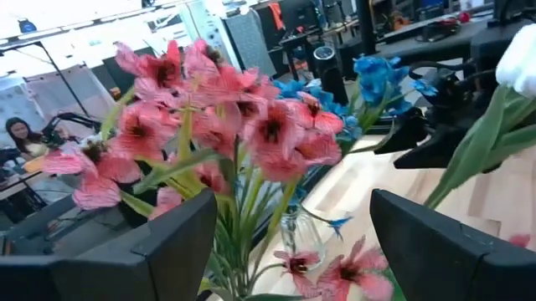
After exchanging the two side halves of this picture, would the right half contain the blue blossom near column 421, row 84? no
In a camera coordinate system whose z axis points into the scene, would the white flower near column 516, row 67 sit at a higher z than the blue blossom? no
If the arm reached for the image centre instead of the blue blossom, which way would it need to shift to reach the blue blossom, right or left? right
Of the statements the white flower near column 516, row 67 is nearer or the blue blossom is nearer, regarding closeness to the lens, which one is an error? the blue blossom is nearer
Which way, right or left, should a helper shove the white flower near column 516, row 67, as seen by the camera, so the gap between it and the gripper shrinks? left
